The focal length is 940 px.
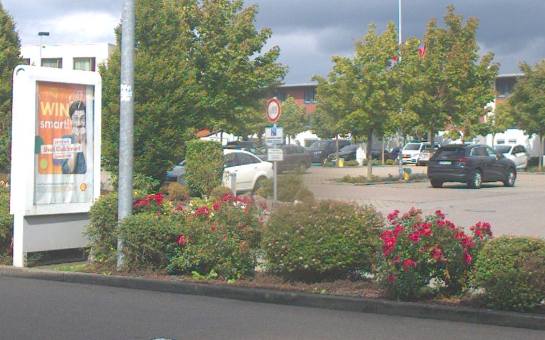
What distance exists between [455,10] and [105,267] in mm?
33687

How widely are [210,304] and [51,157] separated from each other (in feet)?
14.3

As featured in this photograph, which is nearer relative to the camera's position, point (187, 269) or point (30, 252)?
point (187, 269)

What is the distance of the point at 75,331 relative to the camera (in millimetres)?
8150

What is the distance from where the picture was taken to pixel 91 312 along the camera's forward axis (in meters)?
9.12

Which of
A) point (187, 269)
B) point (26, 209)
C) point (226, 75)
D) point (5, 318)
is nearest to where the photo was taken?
point (5, 318)

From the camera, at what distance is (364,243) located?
10.5m

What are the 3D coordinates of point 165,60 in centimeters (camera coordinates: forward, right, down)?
(2654, -306, -298)

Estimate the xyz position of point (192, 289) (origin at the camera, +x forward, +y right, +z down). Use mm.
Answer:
(10454, -896, 1277)

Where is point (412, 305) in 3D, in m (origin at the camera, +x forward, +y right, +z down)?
(9.31, 1.36, 1.26)

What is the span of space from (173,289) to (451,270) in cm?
307

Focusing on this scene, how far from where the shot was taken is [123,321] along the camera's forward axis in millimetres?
8617

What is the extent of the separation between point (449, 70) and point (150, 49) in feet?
63.2

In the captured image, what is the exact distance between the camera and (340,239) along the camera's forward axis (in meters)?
10.3

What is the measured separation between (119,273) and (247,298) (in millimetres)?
2228

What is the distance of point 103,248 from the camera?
12785 millimetres

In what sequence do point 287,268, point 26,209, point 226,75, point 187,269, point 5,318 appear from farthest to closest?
point 226,75, point 26,209, point 187,269, point 287,268, point 5,318

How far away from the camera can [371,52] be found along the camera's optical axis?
38.6 metres

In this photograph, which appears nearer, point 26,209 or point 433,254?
point 433,254

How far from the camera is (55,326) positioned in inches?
329

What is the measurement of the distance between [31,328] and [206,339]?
1627 mm

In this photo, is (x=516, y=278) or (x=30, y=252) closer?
(x=516, y=278)

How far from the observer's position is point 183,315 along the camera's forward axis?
900cm
